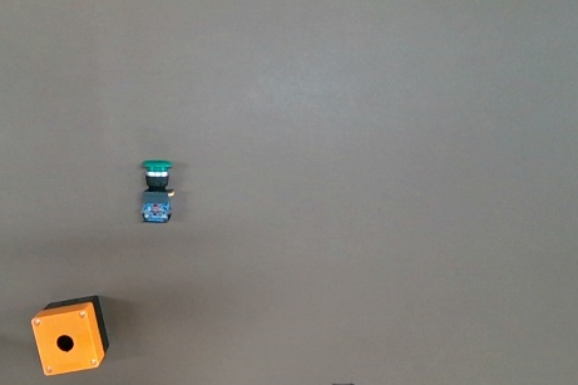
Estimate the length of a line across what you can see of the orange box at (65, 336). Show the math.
Physical size ~ 8.5 cm
Opposite edges: (37, 343), (104, 328)
Size in the image = sqrt((104 - 37)**2 + (343 - 328)**2) = 69 px
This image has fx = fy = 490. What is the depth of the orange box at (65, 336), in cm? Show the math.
Distance from the camera = focal length * physical size / size in the image = 490 * 8.5 / 69 = 60.4 cm
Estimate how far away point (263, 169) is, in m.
0.643
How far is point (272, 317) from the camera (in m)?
0.673
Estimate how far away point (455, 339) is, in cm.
67.8
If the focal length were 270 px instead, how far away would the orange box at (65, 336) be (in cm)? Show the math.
Distance from the camera = focal length * physical size / size in the image = 270 * 8.5 / 69 = 33.3 cm
